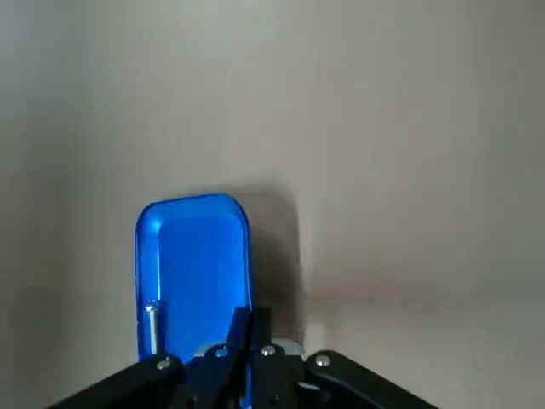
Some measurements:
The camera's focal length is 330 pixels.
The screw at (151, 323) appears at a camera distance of 17 centimetres.
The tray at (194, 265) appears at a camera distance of 17 centimetres.
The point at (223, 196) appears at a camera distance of 17 centimetres.
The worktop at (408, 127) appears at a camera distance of 16 centimetres.
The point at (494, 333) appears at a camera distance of 14 centimetres.
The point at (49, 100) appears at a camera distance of 24 centimetres.
